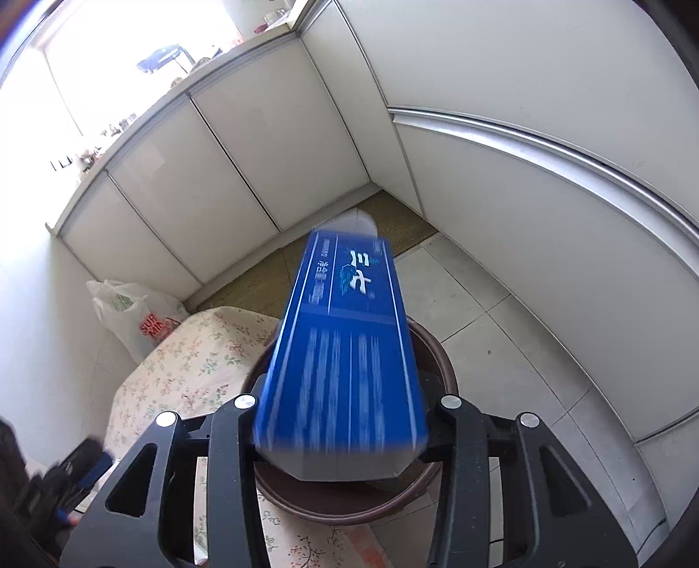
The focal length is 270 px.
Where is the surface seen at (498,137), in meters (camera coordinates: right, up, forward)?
(0.192, 0.191, 0.271)

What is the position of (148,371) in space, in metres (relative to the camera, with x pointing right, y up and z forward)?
(-0.490, -0.208, 0.495)

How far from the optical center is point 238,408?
7.4cm

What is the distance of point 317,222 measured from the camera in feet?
3.451

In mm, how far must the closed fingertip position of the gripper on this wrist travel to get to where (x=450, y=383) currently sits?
134

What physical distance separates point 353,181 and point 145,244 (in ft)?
2.785

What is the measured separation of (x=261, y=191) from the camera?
0.882 meters

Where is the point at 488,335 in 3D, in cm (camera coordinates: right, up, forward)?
(29.8, -10.8, 51.8)

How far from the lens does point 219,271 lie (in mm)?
1012

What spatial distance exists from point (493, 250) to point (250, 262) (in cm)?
90.3

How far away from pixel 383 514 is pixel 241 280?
1.033 meters

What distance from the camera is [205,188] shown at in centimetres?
79.7

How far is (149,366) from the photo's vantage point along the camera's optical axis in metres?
0.505

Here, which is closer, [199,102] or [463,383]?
[463,383]

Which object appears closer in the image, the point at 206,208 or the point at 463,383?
the point at 463,383

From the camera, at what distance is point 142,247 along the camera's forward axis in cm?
80.8

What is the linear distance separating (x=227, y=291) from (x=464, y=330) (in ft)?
2.998

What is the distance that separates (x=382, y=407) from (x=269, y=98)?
93.2 centimetres

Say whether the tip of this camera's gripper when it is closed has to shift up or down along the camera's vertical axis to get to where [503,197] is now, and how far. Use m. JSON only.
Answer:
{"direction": "up", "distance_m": 0.166}

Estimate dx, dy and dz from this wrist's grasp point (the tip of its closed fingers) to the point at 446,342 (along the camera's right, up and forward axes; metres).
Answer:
(0.209, -0.088, 0.423)

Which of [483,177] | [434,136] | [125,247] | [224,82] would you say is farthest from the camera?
[125,247]

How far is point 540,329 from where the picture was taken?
46.5cm

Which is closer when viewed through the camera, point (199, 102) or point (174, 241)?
point (199, 102)

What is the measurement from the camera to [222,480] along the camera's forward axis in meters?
0.045

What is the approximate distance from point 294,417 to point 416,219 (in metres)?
0.870

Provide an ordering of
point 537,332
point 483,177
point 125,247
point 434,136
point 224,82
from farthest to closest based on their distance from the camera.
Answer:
point 125,247 → point 224,82 → point 537,332 → point 434,136 → point 483,177

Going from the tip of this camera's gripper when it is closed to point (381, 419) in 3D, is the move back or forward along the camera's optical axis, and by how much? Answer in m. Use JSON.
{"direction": "back", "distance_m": 0.059}
